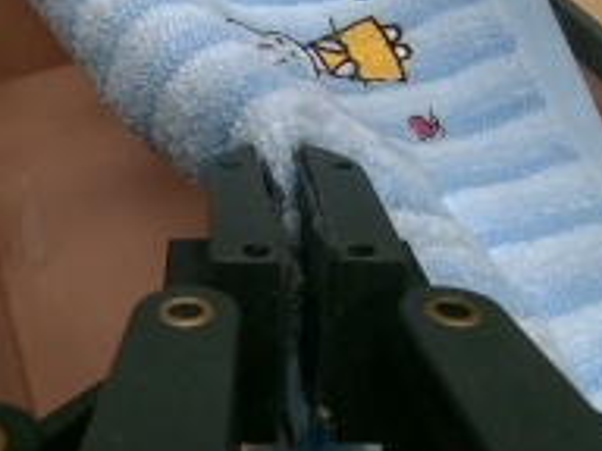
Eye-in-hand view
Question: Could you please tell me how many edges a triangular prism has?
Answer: A triangular prism has nine edges.

Question: Please compare the surface at (374, 252) and the surface at (487, 45) and say which is nearer to the camera.
Answer: the surface at (374, 252)

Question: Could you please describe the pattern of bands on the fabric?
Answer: It has alternating stripes of lighter and darker blue.

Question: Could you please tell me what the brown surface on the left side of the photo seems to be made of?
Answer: It seems to be made of cardboard.

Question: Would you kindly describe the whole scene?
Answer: A dark gripper is holding a fold of soft fabric between its two jaws. The fabric is decorated with a small cartoon design, and a plain brown surface is visible beside it.

Question: the surface at (268, 321) vs the surface at (1, 305), which is further away
Answer: the surface at (1, 305)

Question: What's the z-distance of the towel at (362, 10) from the camera?
Answer: 188mm

Question: Kindly provide the distance between the surface at (54, 98) and the towel at (362, 10).
Answer: 151mm

